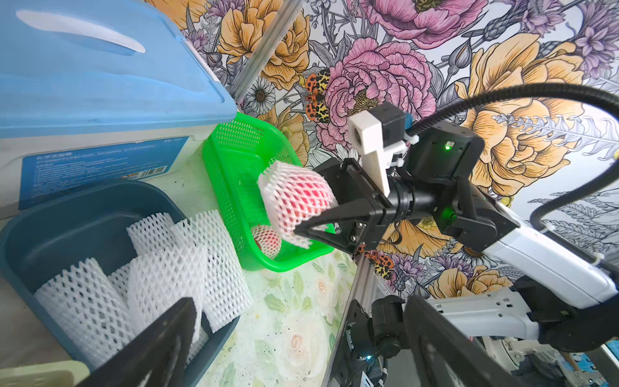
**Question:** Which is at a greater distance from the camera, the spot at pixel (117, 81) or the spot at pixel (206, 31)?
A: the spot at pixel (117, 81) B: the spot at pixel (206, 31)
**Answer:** B

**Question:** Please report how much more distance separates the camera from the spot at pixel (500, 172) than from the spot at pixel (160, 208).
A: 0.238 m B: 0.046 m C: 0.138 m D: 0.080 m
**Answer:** A

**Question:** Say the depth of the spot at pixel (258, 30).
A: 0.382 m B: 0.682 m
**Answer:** B

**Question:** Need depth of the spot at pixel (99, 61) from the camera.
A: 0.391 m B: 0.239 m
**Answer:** B

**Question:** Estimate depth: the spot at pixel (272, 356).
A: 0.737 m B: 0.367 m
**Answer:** B

